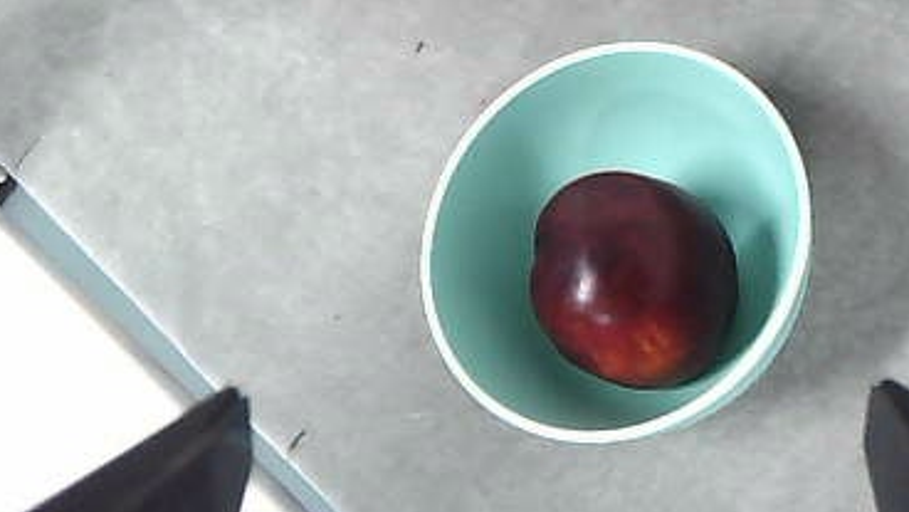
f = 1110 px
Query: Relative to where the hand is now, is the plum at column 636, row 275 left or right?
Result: right
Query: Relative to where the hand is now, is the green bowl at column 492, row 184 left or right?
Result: left
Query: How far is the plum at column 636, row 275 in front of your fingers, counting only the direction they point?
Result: 0.171 meters from the fingertips.
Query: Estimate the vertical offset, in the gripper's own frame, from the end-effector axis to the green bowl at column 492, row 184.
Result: The gripper should go 0.068 meters down.
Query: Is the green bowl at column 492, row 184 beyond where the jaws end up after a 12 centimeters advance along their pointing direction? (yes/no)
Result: yes
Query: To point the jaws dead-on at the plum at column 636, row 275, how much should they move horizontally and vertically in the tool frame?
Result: It's 0.021 meters right and 0.071 meters down.
